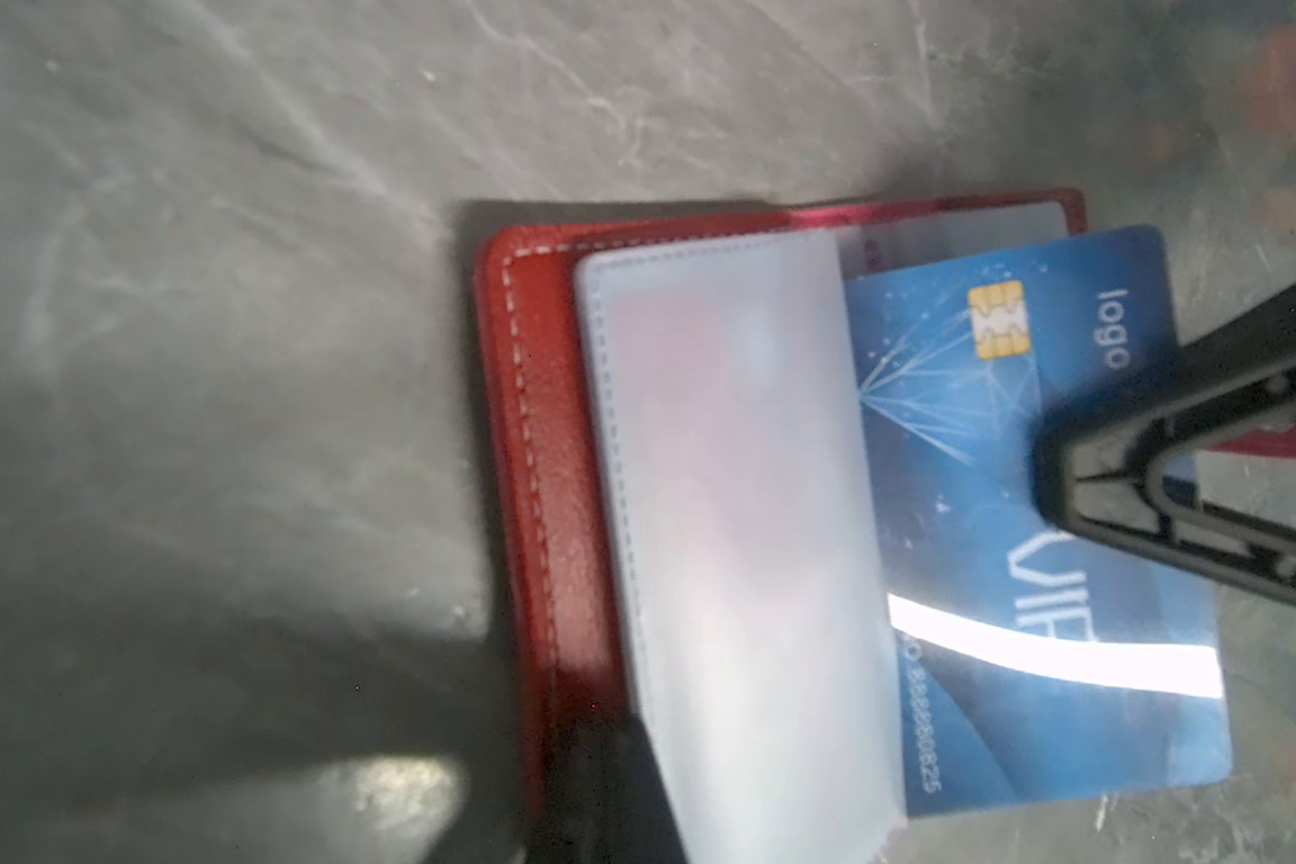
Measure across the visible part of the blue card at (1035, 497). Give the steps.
Real size ≈ 8.6 cm
Edges: (1005, 249), (1072, 797)
Size in pixels = √((1072 - 1005)² + (797 - 249)²) = 552 px
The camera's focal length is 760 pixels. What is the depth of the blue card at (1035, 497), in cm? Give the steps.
Depth = focal length · real size / size in pixels = 760 · 8.6 / 552 = 11.8 cm
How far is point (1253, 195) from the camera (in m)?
0.285
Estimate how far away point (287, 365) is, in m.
0.085
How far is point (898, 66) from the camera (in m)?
0.155
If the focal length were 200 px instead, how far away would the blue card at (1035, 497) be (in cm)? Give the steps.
Depth = focal length · real size / size in pixels = 200 · 8.6 / 552 = 3.1 cm
